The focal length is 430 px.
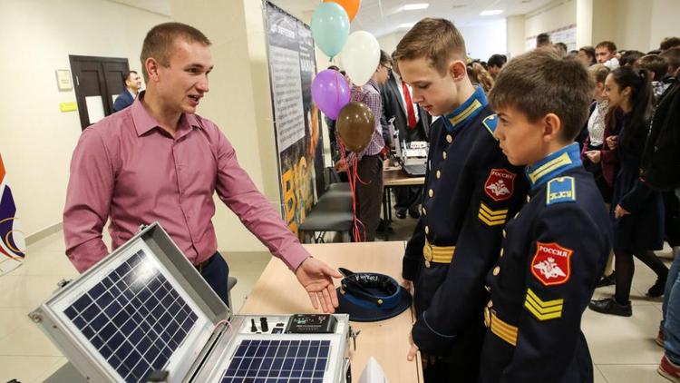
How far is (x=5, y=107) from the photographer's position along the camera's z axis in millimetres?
4348

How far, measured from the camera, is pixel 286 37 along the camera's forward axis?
3.15m

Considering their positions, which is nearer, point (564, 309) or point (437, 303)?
point (564, 309)

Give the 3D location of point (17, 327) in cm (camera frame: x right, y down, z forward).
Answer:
(-216, 91, 285)

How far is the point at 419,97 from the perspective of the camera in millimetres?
1249

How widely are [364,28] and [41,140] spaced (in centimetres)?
988

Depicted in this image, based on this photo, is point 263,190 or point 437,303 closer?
point 437,303

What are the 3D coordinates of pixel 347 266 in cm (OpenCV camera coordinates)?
(3, 29, 166)

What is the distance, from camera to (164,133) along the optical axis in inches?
56.4

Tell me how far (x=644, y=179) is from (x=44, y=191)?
5583mm

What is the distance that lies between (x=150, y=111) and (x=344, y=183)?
9.45 ft

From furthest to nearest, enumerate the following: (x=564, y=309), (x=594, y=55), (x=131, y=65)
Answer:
(x=131, y=65)
(x=594, y=55)
(x=564, y=309)

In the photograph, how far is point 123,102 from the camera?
473cm

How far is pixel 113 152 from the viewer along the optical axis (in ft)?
4.33

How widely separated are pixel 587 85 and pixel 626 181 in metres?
2.01

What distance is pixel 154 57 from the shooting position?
1409 mm

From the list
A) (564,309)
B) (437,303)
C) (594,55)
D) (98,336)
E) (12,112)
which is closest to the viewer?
(98,336)

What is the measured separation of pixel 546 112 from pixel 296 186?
251 cm

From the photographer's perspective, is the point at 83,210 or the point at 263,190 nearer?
the point at 83,210

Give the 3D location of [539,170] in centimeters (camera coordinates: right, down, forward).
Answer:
(44, -5, 94)

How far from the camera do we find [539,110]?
0.92 meters

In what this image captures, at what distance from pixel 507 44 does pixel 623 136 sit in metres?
13.0

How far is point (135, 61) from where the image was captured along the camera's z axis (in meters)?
7.33
